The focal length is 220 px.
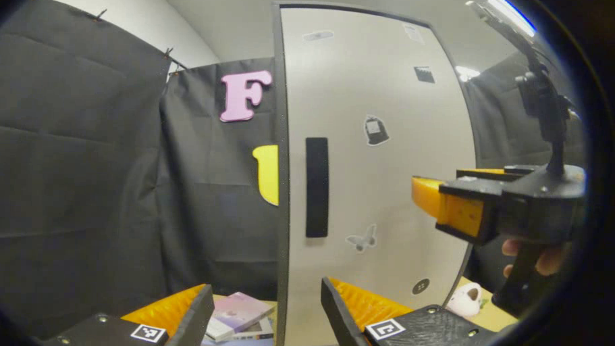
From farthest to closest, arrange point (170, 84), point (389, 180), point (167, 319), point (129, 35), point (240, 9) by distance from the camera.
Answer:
1. point (240, 9)
2. point (170, 84)
3. point (129, 35)
4. point (389, 180)
5. point (167, 319)

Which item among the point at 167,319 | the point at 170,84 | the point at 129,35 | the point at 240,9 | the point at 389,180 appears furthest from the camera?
the point at 240,9

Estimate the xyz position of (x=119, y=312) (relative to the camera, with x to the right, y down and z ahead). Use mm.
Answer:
(-764, 732, 470)

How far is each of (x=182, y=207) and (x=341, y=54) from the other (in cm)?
97.3

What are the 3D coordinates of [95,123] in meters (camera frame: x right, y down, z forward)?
(-0.824, -0.234, 0.524)

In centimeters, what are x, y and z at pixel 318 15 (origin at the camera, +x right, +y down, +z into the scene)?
(4.9, -35.8, 33.1)

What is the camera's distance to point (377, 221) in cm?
31.4

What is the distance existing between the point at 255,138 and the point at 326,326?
0.926 metres

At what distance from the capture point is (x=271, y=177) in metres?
0.980

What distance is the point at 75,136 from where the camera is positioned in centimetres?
42.9

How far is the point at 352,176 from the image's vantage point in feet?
1.031

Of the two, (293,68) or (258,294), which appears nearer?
(293,68)

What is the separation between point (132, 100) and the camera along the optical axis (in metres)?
0.727

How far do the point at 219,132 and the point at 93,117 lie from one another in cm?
63.5

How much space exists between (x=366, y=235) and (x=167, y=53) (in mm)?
1519

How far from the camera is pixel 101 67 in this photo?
49.6cm

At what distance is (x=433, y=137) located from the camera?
0.322 meters

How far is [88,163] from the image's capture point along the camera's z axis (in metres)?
0.501

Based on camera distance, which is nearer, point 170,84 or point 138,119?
point 138,119

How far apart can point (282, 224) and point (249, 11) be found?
2.434 m

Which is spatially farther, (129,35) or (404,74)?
(129,35)

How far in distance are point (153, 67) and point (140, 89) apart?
0.225 metres

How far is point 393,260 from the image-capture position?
0.314m
